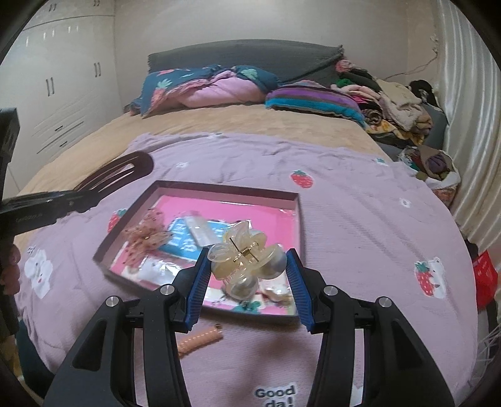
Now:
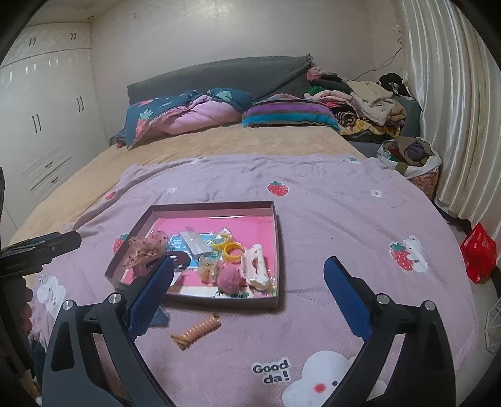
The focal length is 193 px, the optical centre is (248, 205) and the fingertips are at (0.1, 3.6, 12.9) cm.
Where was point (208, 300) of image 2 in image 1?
[211, 307]
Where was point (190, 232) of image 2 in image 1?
[198, 217]
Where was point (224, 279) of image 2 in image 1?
[233, 281]
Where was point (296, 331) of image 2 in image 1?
[308, 354]
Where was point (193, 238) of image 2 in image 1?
[200, 225]
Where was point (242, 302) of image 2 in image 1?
[253, 316]
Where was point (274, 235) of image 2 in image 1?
[297, 234]
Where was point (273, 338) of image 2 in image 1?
[282, 360]
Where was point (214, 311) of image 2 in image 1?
[216, 320]
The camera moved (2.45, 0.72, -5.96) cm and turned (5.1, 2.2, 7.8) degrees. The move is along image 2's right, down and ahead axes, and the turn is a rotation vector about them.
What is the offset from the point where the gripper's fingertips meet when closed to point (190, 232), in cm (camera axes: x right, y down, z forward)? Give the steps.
In image 1: (198, 217)
Lens distortion: small
With the camera's turn undone = (198, 217) rotated by (-5.1, -2.2, -7.8) degrees = (193, 242)
Parallax in y = 242 - 232 = 10 px
Pixels from centre = 242 - 205 = 37 px
Depth = (focal length * move down - pixels from centre * move ahead) / parallax = (193 * 0.72 - 37 * (-5.96)) / 10 = (138.96 - (-220.52)) / 10 = 359.48 / 10 = 35.9 cm
Right of the camera ≈ -11.3 cm
Down from the camera ≈ 5.1 cm
Offset = (right, down, depth) - fingertips = (-11.3, 5.1, 35.9) - (0.1, 3.6, 12.9) = (-11.4, 1.5, 23.0) cm
Would closing now pinch that exact spot? no
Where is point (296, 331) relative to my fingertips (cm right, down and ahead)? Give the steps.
In image 1: (308, 354)
Lens distortion: too large to triangulate
Depth by eye ≈ 21.3 cm
Right of the camera ≈ 6.3 cm
Down from the camera ≈ 16.9 cm
Offset = (right, down, depth) - fingertips = (6.3, 16.9, 21.3) - (0.1, 3.6, 12.9) = (6.2, 13.3, 8.4) cm
Would closing now pinch that exact spot? no
